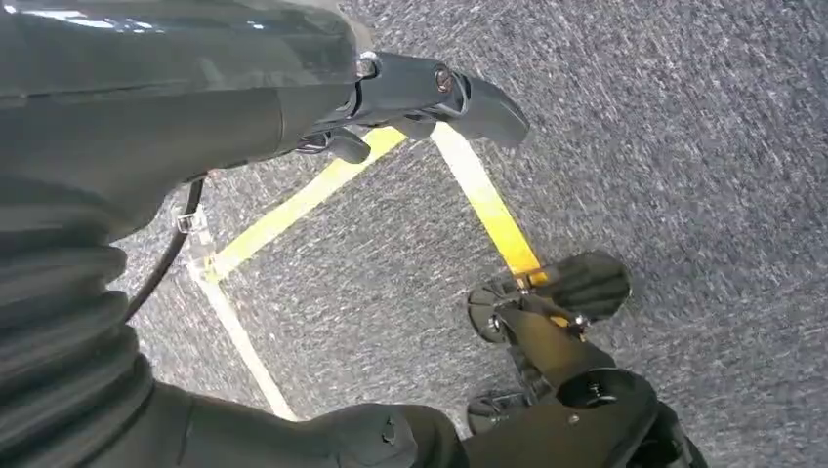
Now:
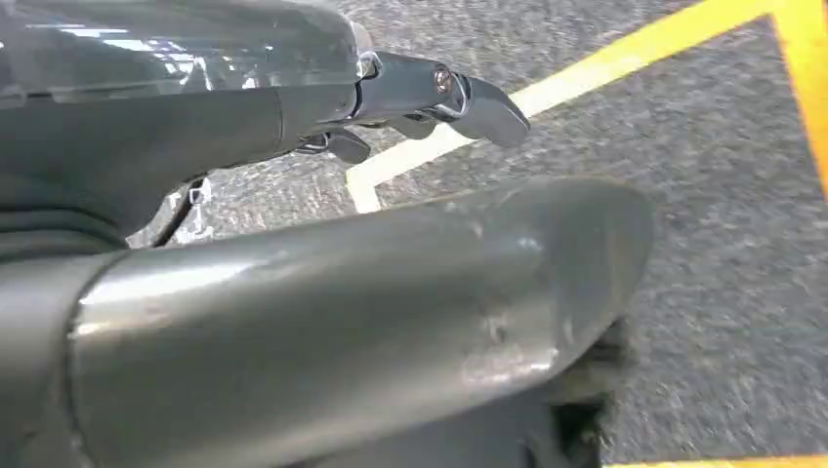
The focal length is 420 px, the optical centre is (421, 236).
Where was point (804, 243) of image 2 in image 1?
out of view
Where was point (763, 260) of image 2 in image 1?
out of view
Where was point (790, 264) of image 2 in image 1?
out of view
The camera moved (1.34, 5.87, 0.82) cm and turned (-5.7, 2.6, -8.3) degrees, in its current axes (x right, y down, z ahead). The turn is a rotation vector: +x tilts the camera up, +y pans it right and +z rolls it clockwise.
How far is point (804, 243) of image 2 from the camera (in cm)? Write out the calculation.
Match in image 1: out of view, so can't triangulate
Depth: about 18.2 cm
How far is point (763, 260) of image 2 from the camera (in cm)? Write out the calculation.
Match in image 1: out of view, so can't triangulate
Depth: about 18.9 cm
